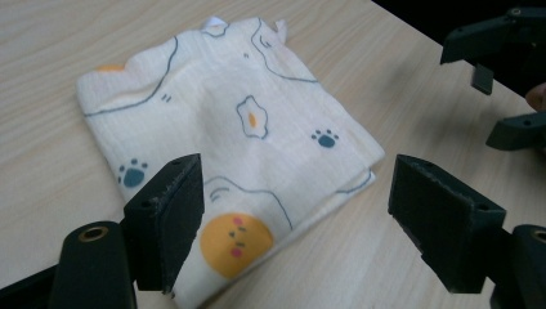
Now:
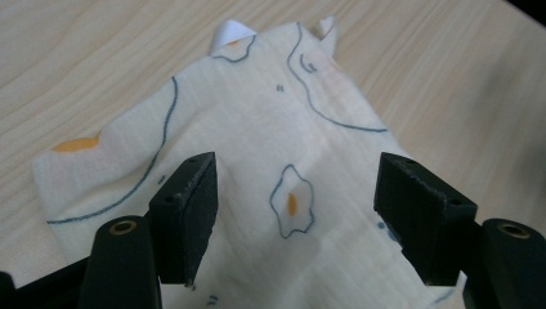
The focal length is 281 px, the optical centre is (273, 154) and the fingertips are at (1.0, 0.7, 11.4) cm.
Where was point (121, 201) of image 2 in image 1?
[137, 104]
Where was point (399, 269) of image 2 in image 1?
[326, 163]
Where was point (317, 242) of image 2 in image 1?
[270, 145]
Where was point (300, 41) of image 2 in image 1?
[260, 27]
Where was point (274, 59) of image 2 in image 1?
[242, 37]
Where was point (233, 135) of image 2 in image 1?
[214, 75]
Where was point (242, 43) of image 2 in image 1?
[221, 26]
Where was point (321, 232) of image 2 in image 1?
[272, 139]
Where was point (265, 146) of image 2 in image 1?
[235, 82]
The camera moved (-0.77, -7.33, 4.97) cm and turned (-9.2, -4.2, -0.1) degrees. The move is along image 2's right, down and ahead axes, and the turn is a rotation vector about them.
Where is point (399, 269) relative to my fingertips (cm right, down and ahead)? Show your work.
Match in image 1: (326, 163)
Lens distortion: small
Corrected for the turn = (326, 163) rotated by (9.2, 4.2, 0.1) degrees = (348, 118)
Shift in y = 118 − 269 = -151 px
Pixels from centre = 118 − 154 = -36 px
Depth = (focal length × move down − pixels from centre × move ahead) / shift = (281 × (-7.33) − (-36) × 4.97) / (-151) = (-2059.73 − (-178.92)) / (-151) = -1880.81 / (-151) = 12.5 cm
Right of the camera = (x − centre x) × depth / focal length = (399 − 273) × 12.5 / 281 = 5.6 cm
Down from the camera = (y − centre y) × depth / focal length = (269 − 154) × 12.5 / 281 = 5.1 cm
From the fingertips = (right, down, depth) − fingertips = (5.6, 5.1, 12.5) − (1.0, 0.7, 11.4) = (4.6, 4.4, 1.1) cm
Is that point where the fingertips would close? no
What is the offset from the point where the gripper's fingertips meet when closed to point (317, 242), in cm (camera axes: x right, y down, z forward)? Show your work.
Match in image 1: (270, 145)
Lens distortion: small
Corrected for the turn = (270, 145) rotated by (9.2, 4.2, 0.1) degrees = (291, 99)
Shift in y = 99 − 242 = -143 px
Pixels from centre = 99 − 154 = -55 px
Depth = (focal length × move down − pixels from centre × move ahead) / shift = (281 × (-7.33) − (-55) × 4.97) / (-143) = (-2059.73 − (-273.35)) / (-143) = -1786.38 / (-143) = 12.5 cm
Right of the camera = (x − centre x) × depth / focal length = (317 − 273) × 12.5 / 281 = 2.0 cm
Down from the camera = (y − centre y) × depth / focal length = (242 − 154) × 12.5 / 281 = 3.9 cm
From the fingertips = (right, down, depth) − fingertips = (2.0, 3.9, 12.5) − (1.0, 0.7, 11.4) = (1.0, 3.2, 1.1) cm
Is that point where the fingertips would close? no
